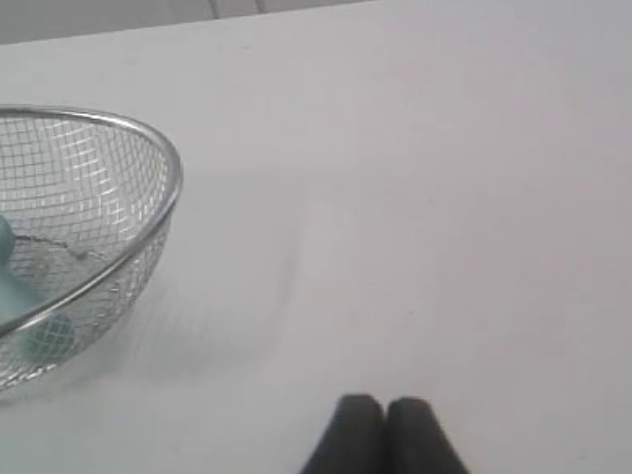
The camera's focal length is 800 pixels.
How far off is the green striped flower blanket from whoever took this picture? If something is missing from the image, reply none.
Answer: none
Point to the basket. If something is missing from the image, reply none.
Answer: (x=108, y=289)
